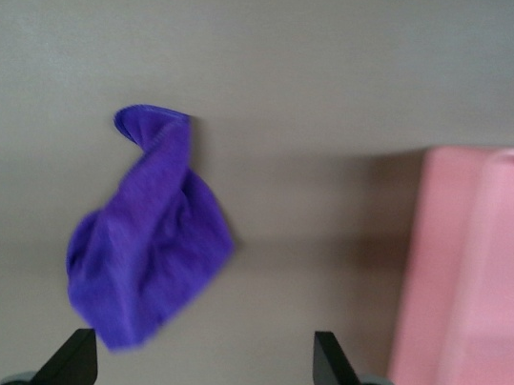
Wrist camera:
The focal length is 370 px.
Pick the cloth at 145,253 as your reference: is the pink bin at 464,345 to the left or to the right in the frame? right
Which direction on screen, down or up, brings the pink bin at 464,345 to the cloth at 145,253? up
